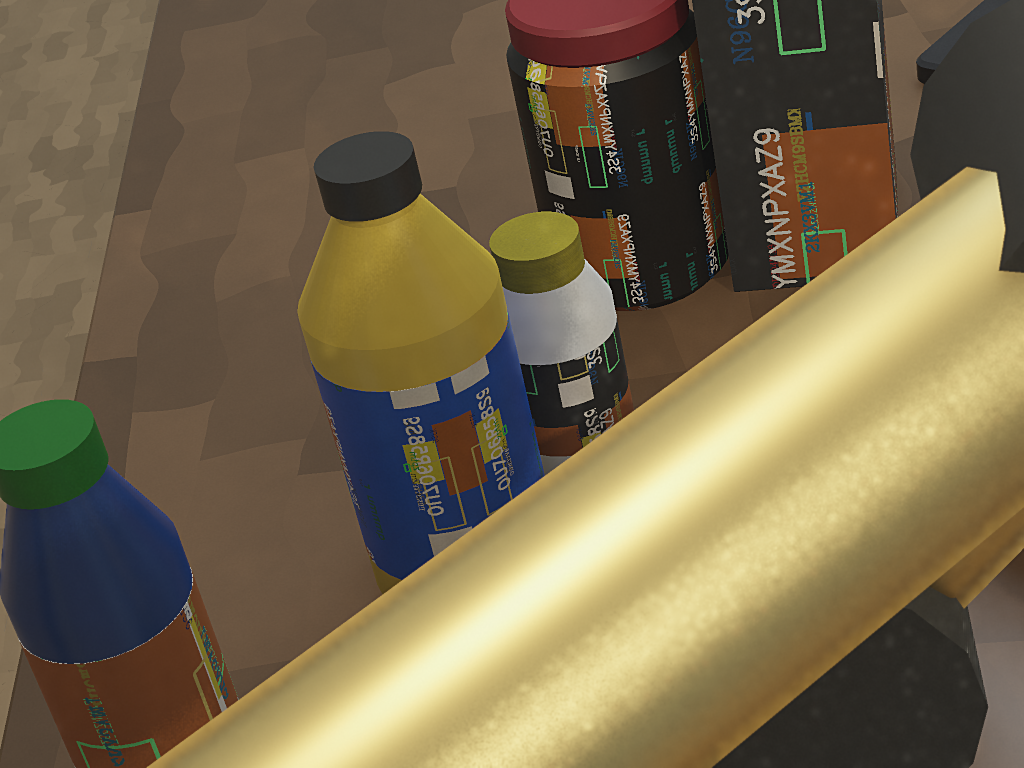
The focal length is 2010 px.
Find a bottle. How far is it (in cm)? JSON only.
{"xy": [102, 596], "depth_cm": 52.8}
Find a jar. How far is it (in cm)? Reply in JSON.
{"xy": [621, 139], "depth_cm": 73.1}
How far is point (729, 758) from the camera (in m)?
0.379
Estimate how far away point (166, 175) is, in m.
0.947
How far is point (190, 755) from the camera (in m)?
0.276
